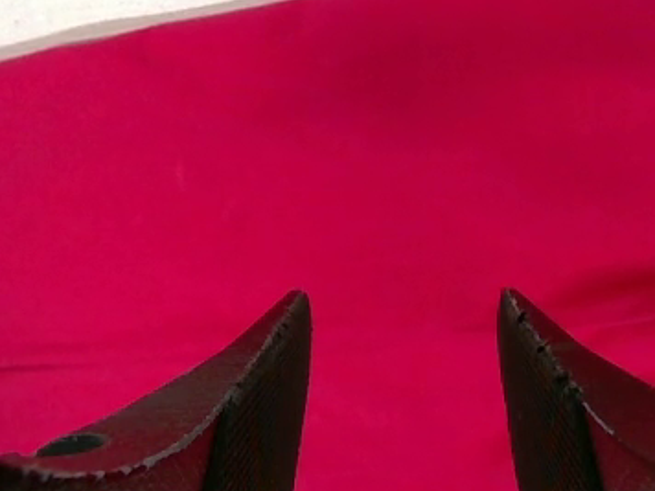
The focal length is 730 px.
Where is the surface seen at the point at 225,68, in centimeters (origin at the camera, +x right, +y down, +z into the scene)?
(-3.0, -5.3, 22.0)

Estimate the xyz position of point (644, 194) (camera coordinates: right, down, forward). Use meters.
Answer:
(0.097, -0.016, 0.211)

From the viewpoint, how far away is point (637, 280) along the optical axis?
8.84 inches

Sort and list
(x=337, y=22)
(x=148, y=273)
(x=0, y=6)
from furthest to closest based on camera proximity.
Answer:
(x=148, y=273)
(x=0, y=6)
(x=337, y=22)

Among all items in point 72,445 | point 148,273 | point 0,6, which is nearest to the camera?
point 72,445

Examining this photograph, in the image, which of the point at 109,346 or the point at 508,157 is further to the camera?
the point at 109,346

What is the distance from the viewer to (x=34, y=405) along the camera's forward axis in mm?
309

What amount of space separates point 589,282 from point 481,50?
8.5cm

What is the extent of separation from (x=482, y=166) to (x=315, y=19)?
6.7 centimetres

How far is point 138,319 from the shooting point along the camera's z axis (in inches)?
10.85

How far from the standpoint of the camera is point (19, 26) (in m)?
0.229

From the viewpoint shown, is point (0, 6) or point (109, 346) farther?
point (109, 346)

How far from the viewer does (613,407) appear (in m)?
0.085

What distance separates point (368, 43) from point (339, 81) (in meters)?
0.015

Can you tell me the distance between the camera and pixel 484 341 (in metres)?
0.252

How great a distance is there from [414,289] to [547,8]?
0.336 ft

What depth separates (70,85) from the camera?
0.234 m

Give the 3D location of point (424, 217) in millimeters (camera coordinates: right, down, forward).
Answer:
(31, -9, 232)

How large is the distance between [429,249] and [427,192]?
21mm

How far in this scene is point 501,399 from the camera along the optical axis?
0.864ft

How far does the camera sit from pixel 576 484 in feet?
0.264

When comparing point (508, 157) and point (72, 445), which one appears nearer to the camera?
point (72, 445)
